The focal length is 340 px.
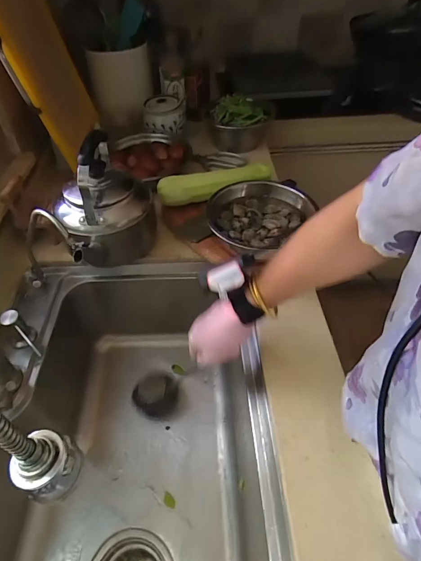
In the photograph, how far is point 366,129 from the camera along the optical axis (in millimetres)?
1048

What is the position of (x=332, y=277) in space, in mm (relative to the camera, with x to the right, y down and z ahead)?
(135, -5, 392)

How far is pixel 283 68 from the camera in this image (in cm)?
131.9

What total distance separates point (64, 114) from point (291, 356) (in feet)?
3.028

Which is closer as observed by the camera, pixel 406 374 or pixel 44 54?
pixel 406 374

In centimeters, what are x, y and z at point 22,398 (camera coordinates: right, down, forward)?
(-29.4, 18.2, 51.7)

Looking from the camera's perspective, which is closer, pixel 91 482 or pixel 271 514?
pixel 271 514

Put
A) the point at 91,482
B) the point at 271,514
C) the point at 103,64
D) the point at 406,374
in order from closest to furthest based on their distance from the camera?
1. the point at 406,374
2. the point at 271,514
3. the point at 91,482
4. the point at 103,64

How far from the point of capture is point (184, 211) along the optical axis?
2.402 ft

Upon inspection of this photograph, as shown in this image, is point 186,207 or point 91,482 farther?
point 186,207

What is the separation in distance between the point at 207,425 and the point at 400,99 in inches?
48.01

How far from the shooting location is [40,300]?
2.038 ft

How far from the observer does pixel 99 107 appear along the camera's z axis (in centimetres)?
105.8

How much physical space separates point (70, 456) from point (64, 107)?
0.985 metres

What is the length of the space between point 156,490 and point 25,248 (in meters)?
0.500

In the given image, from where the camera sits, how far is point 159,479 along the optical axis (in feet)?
2.037

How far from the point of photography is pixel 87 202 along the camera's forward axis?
0.529 metres

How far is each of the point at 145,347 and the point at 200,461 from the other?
261 mm

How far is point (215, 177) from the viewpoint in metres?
0.719

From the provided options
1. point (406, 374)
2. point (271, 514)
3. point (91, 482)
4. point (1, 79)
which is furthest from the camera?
point (1, 79)

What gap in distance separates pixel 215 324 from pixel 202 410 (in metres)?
0.321

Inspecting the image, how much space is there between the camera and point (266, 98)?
40.73 inches

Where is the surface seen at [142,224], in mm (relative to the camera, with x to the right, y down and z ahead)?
(-124, -101, 605)
